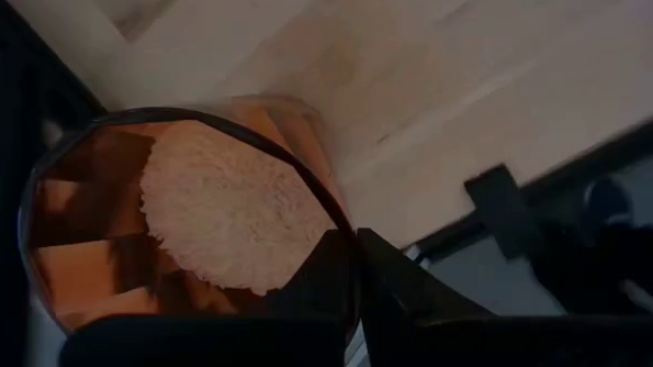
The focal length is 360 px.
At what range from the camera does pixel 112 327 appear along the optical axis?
34 mm

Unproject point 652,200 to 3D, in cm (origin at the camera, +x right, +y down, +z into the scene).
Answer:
(18.6, 1.0, 20.4)

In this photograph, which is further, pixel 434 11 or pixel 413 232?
pixel 413 232

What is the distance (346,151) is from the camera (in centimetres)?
21.3

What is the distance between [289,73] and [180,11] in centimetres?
6.7

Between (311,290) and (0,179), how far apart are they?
0.167 metres

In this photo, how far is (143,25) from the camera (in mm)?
196

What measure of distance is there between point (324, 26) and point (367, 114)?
52 mm

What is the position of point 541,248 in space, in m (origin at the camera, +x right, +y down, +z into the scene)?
(0.135, 0.041, 0.222)

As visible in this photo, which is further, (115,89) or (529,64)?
(115,89)

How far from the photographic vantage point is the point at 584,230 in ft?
0.706

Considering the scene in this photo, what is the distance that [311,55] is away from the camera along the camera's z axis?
19.4cm

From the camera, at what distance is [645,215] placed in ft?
0.681

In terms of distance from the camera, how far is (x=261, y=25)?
19.0 centimetres

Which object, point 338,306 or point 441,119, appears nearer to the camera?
point 338,306

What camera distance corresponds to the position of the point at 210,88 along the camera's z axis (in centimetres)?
20.6

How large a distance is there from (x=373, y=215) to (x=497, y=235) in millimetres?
77
